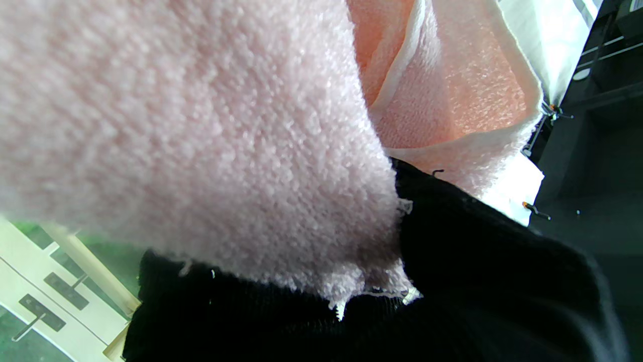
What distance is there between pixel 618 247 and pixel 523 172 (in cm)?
155.8

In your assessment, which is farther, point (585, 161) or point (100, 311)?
point (585, 161)

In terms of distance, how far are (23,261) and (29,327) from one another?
0.10 metres

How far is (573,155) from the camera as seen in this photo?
282.1 cm

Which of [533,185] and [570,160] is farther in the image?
[570,160]

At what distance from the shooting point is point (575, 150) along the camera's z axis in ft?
9.37

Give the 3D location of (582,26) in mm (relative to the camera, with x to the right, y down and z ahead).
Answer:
(1625, -934, 1606)

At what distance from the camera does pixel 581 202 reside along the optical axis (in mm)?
2253

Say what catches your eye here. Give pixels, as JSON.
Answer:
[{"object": "towel", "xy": [200, 125]}]

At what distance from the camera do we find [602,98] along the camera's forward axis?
3.06 metres

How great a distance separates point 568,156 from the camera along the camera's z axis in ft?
9.34

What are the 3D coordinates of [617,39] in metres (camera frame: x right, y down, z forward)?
(4.141, -1.924, 3.602)

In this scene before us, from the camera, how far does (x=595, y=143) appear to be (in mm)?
2901

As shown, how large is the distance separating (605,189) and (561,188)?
0.31 m

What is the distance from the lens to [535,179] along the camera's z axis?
108.4cm

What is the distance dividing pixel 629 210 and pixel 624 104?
1656 mm

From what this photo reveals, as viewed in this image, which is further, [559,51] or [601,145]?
[601,145]

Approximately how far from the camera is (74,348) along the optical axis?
0.44 metres
